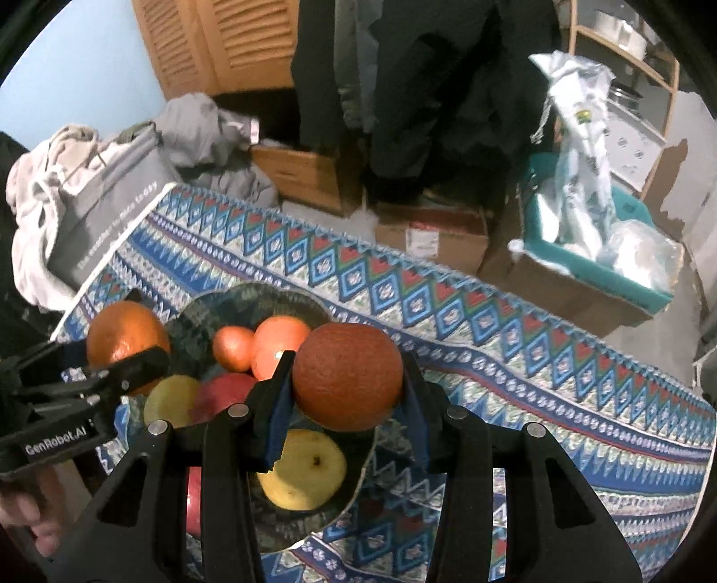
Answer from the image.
Question: How far into the scene is pixel <519, 356>, counting from the camera, in m?
Answer: 0.215

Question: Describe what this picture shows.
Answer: A black gripper holds an orange fruit above a dish of assorted fruit on a blue patterned cloth, with clothes, boxes and shelves in the background.

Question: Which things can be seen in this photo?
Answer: There are black grippers, assorted fruit, a dark dish, a patterned cloth, clothes, cardboard boxes, a teal bin, plastic bags and a shelf.

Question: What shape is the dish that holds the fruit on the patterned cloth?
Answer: Round

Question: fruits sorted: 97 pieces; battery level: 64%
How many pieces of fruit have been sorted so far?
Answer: So far, 97 pieces of fruit have been sorted.

Question: Pixel <455, 186> — depth, in m?
Answer: 0.704

Question: Please tell me the depth of pixel <438, 506> as seen from the camera. I need it in m.
Answer: 0.156

Question: Which is nearest the camera out of pixel <583, 278> and the spot @ <348, 374>?
Answer: spot @ <348, 374>

